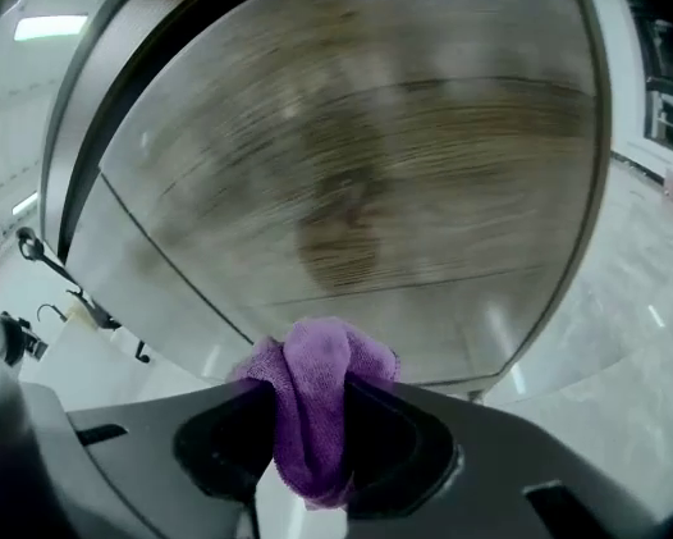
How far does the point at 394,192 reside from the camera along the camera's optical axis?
101 mm

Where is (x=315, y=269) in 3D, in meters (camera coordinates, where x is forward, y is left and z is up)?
(0.141, 0.015, 0.000)

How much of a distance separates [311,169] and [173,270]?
0.17 meters

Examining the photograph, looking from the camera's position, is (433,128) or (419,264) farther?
(419,264)

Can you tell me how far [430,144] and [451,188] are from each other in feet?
0.09

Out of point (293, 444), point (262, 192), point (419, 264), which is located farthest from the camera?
point (419, 264)

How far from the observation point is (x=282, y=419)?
0.07 meters

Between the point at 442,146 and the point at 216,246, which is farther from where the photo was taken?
the point at 216,246

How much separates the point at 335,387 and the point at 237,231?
0.379ft

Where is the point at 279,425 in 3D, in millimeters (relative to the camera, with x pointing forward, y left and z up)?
(74, 26, -75)

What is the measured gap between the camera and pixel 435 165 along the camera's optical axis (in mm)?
90

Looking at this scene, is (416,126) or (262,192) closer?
(416,126)

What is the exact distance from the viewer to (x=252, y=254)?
136 millimetres

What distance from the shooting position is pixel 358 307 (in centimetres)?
16.6

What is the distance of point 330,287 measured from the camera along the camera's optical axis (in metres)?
0.15

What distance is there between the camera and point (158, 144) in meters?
0.08

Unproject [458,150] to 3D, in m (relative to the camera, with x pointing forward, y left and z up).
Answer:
(0.083, -0.063, 0.060)

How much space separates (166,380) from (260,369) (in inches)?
47.10

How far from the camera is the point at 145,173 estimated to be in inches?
3.65

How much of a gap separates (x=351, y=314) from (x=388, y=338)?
5.8 centimetres

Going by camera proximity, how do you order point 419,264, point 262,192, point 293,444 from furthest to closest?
point 419,264
point 262,192
point 293,444

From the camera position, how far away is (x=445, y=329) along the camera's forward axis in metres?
0.18

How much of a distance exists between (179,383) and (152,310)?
0.85 meters
